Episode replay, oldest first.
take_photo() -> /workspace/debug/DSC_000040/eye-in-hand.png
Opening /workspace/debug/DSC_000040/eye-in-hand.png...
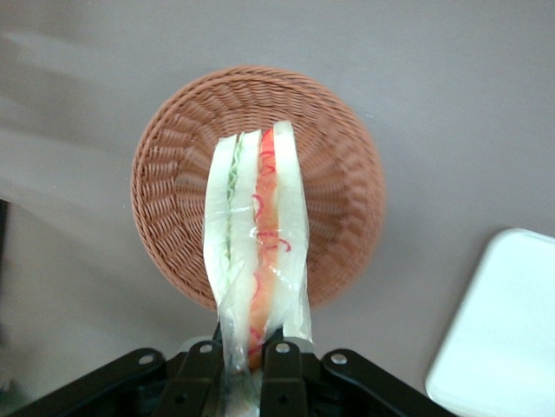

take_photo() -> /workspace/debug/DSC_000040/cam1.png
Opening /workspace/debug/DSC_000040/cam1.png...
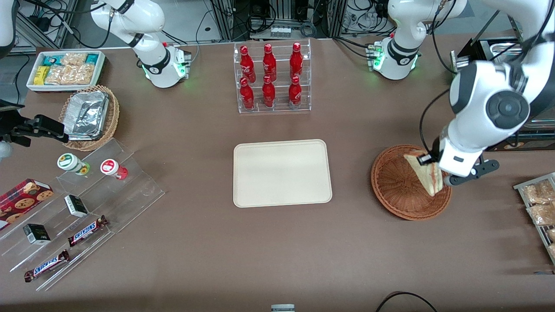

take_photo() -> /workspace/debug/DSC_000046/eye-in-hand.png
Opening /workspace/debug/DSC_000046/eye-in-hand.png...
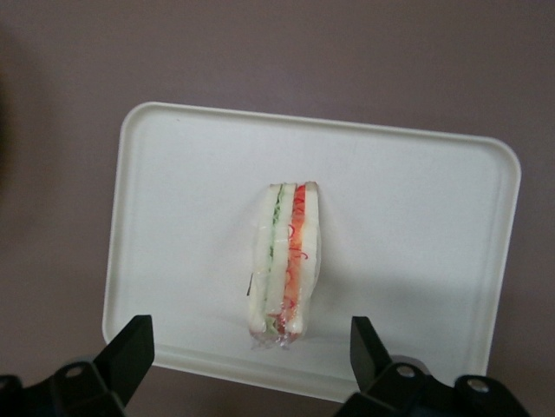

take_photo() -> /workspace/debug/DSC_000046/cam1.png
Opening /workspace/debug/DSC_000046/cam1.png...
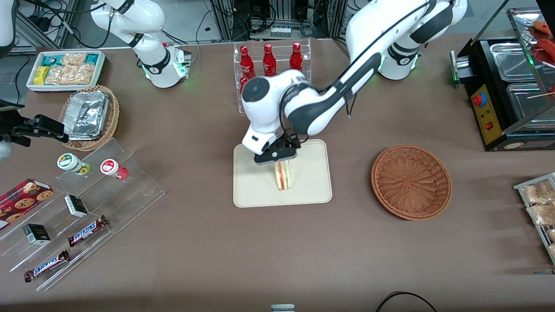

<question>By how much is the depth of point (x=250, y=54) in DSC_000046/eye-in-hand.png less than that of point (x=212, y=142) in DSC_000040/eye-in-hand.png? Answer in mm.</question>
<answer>87 mm.</answer>
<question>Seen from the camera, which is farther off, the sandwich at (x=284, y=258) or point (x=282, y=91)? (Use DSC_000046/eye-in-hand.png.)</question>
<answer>Point (x=282, y=91).</answer>
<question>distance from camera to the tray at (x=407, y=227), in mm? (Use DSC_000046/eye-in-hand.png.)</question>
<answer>320 mm.</answer>
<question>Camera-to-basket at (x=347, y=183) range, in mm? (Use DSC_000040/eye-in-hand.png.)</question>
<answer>402 mm.</answer>
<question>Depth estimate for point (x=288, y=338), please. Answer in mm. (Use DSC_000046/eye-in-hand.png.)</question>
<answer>237 mm.</answer>
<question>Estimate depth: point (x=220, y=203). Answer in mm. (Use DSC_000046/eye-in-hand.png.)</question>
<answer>340 mm.</answer>
